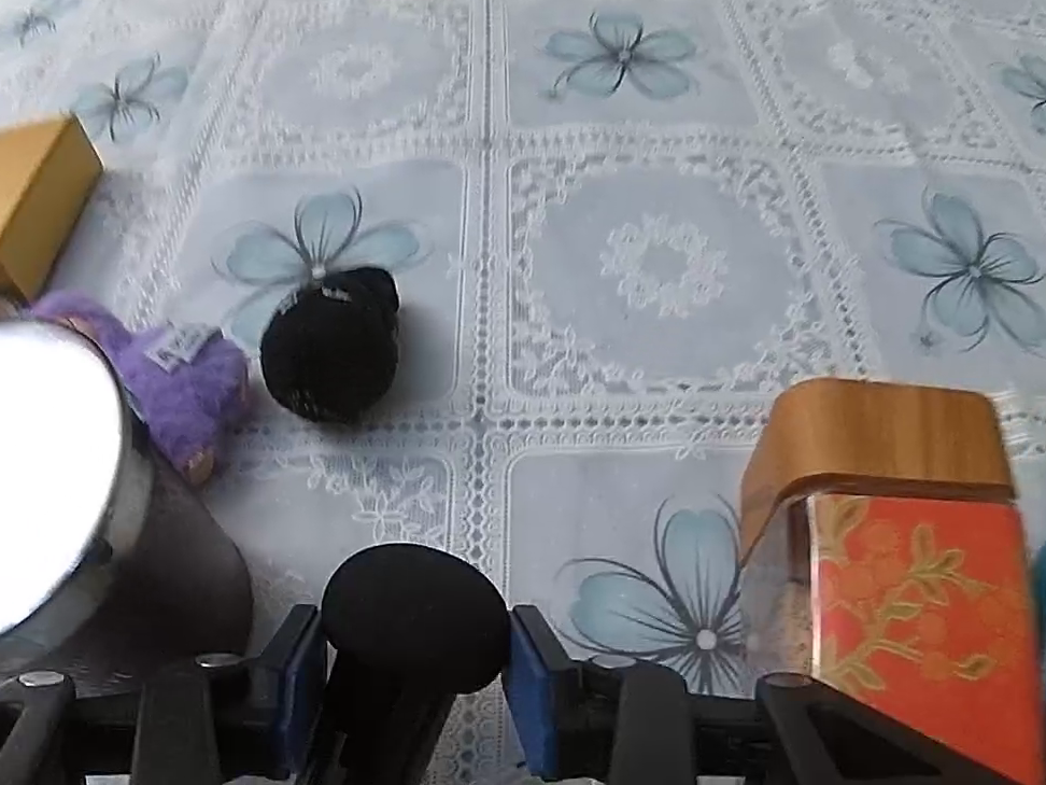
Q: Looking at the picture, what's the actual width of the black fuzzy ball?
A: about 0.040 m
Q: How far away does the black fuzzy ball sit from the point where this was shot?
A: about 0.226 m
